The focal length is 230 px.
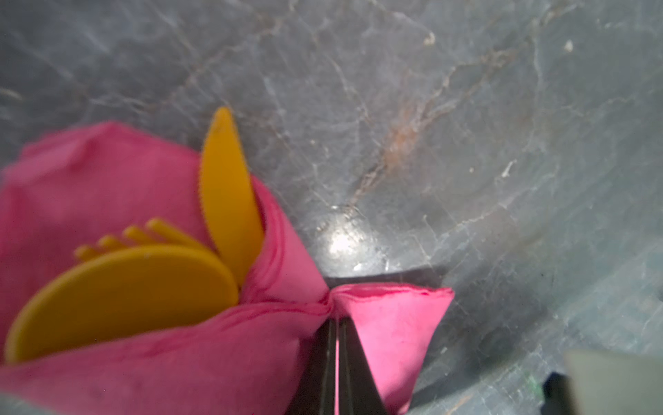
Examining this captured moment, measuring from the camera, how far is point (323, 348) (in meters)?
0.075

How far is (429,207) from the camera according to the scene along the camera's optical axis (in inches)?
3.68

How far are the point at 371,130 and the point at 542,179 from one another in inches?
3.61

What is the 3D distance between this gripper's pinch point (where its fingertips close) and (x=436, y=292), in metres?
0.051

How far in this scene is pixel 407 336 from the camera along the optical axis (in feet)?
0.354

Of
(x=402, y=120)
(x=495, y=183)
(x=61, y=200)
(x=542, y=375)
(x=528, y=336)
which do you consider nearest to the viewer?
(x=61, y=200)

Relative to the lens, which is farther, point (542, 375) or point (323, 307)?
point (542, 375)

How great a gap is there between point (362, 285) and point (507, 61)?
0.095 m

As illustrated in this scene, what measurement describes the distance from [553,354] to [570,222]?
0.110 m

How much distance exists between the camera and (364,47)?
6.8cm

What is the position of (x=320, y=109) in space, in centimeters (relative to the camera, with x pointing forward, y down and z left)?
(7.0, -2.6, 0.5)

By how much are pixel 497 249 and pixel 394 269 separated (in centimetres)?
5.7

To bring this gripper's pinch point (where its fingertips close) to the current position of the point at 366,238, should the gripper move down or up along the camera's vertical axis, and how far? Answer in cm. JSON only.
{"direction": "up", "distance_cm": 3.7}

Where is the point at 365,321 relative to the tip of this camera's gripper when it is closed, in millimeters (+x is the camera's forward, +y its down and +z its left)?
(3, -4, -13)

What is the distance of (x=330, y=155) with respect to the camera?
75 millimetres

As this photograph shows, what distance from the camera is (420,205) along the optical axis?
0.092 m

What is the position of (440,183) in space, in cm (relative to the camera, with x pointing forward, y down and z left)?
(9.2, -0.6, -4.1)

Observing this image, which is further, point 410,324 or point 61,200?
point 410,324

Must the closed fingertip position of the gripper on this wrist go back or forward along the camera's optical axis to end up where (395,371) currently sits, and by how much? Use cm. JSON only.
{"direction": "forward", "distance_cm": 2.0}

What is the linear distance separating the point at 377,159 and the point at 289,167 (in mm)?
30

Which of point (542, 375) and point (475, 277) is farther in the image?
point (542, 375)

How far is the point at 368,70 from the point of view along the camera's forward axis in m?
0.071

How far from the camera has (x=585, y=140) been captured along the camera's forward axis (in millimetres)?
109

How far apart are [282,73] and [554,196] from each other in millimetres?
137

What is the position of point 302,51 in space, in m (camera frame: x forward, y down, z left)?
(0.064, -0.038, 0.009)

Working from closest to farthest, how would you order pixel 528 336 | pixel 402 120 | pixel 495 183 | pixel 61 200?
pixel 61 200 < pixel 402 120 < pixel 495 183 < pixel 528 336

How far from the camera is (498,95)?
0.285 ft
